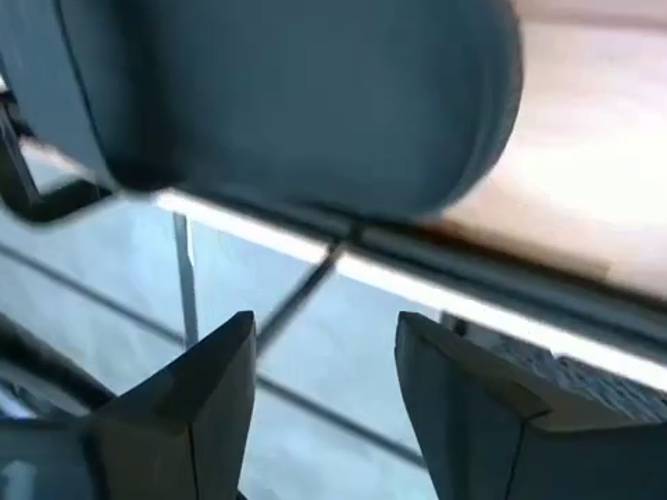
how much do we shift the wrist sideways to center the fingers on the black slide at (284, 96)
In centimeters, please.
left by 1.1
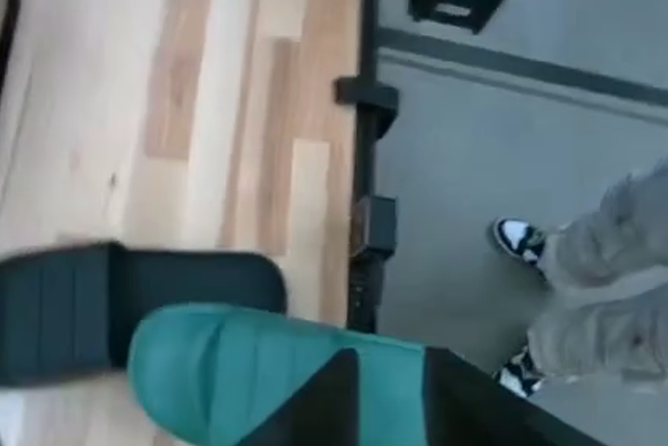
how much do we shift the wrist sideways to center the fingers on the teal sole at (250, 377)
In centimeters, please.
left by 7.5
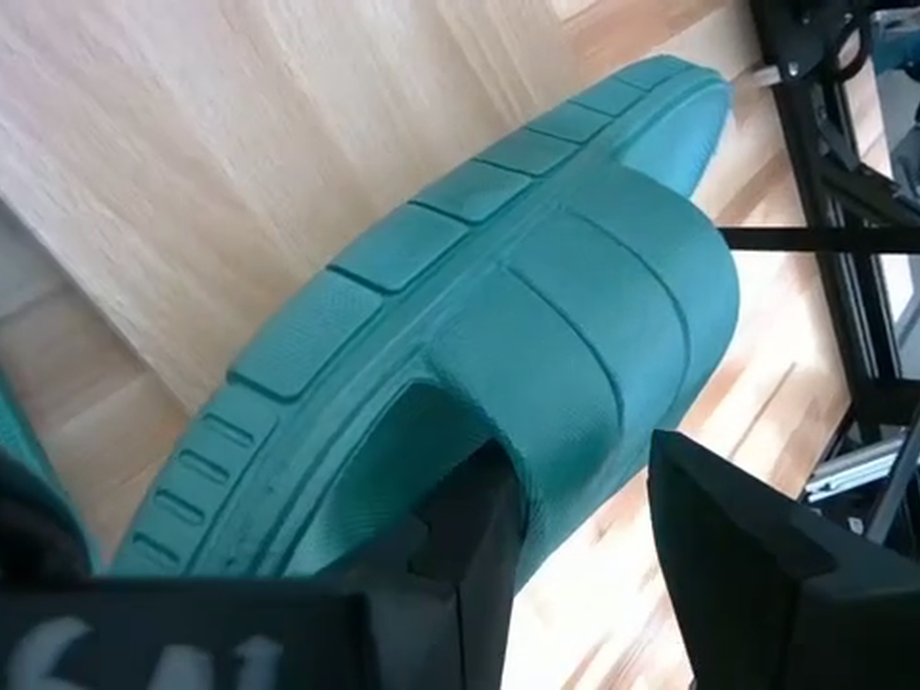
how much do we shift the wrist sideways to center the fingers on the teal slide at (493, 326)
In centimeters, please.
left by 1.7
